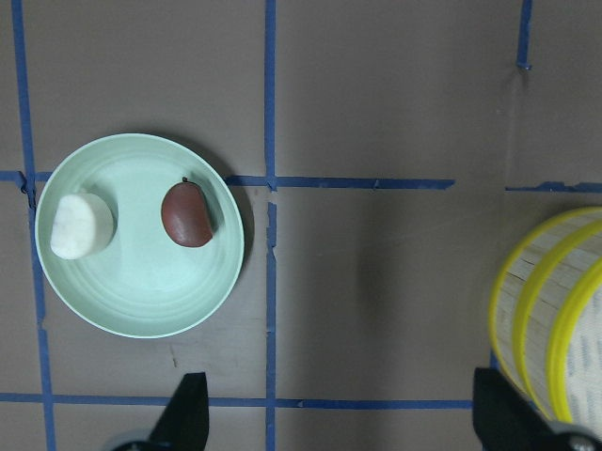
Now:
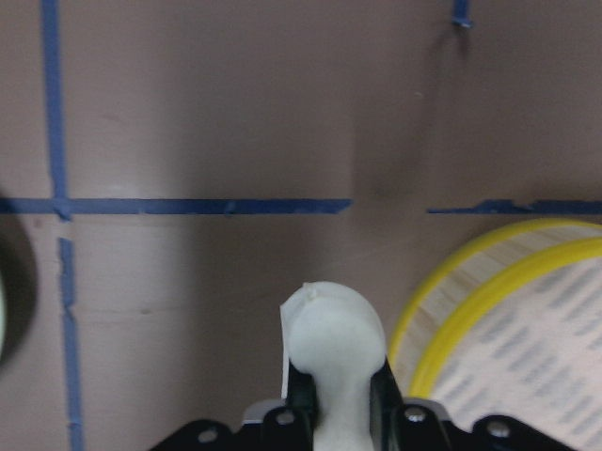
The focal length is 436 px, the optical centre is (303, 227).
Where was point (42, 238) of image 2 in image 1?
[258, 202]
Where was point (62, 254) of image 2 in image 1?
[269, 213]
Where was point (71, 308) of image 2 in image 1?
[273, 250]
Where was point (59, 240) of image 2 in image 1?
[268, 203]
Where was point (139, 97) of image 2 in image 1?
[325, 115]
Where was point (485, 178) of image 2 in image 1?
[544, 166]
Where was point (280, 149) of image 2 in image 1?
[410, 147]
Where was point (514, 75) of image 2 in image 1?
[561, 100]
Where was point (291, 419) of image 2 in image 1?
on the gripper
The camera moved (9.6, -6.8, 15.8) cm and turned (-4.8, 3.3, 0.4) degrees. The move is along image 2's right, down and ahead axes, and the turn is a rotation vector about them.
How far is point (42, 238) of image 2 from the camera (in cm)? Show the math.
Same point in image 1: (258, 202)
Lens distortion: small
With the camera's turn undone = (258, 202) rotated by (4.8, -3.3, -0.4) degrees = (232, 165)
Disparity in x = 232 − 42 = 190 px
Pixels from centre = 232 − 303 = -71 px
Depth = (focal length × move right − pixels from centre × move ahead) ÷ disparity = (436 × 9.6 − (-71) × 15.8) ÷ 190 = (4185.6 − (-1121.8)) ÷ 190 = 5307.4 ÷ 190 = 27.9 cm
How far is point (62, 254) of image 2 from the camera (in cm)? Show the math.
Same point in image 1: (269, 213)
Lens distortion: small
With the camera's turn undone = (269, 213) rotated by (4.8, -3.3, -0.4) degrees = (243, 176)
Disparity in x = 243 − 62 = 181 px
Pixels from centre = 243 − 303 = -60 px
Depth = (focal length × move right − pixels from centre × move ahead) ÷ disparity = (436 × 9.6 − (-60) × 15.8) ÷ 181 = (4185.6 − (-948)) ÷ 181 = 5133.6 ÷ 181 = 28.4 cm
